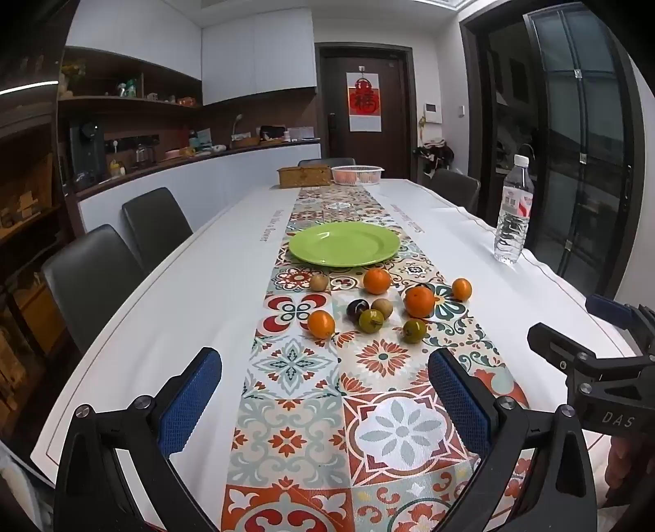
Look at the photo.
How far off is the green plate seen at [344, 244] from whoever took this picture? Measure in inches. Format: JSON
Answer:
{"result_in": 20.2}
How far off is the greenish fruit seen at [414, 331] from whoever took this picture? Measure in inches. Format: JSON
Answer:
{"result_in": 10.3}
How far off is point [459, 119] from whoever took this picture? Measure in inches. Format: JSON
Answer:
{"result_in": 65.7}
How far off is the patterned table runner seen at [311, 409] from whoever took this picture? Measure in inches. Format: JSON
Answer:
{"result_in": 8.2}
How far off is point [304, 298] from whoever took this picture? Measure in inches. Format: JSON
Answer:
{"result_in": 14.4}
How far off is point [301, 345] from whoever took this picture? Measure in inches. Format: JSON
Answer:
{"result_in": 11.2}
Tell which is farther away: point [261, 238] or point [434, 400]. Format: JSON
Answer:
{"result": "point [261, 238]"}
